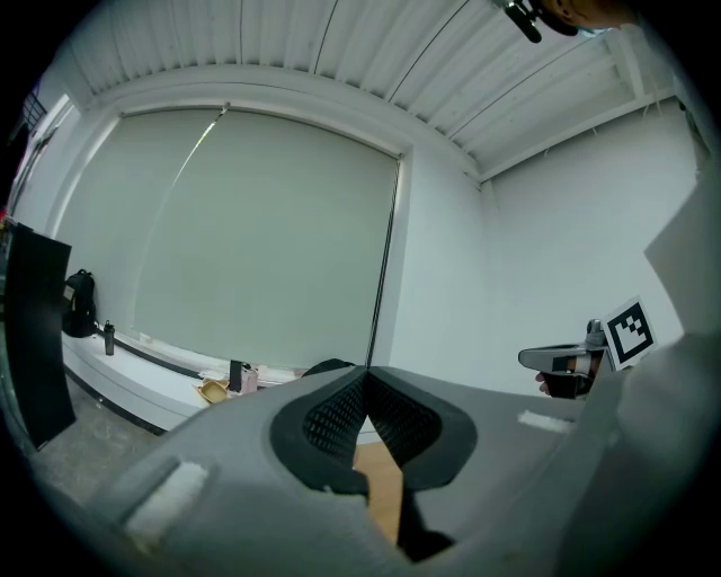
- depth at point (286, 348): 0.98 meters
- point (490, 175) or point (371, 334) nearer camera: Point (371, 334)
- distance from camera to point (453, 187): 1.39 meters
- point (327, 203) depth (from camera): 1.13 meters
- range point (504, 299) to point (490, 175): 1.38 meters
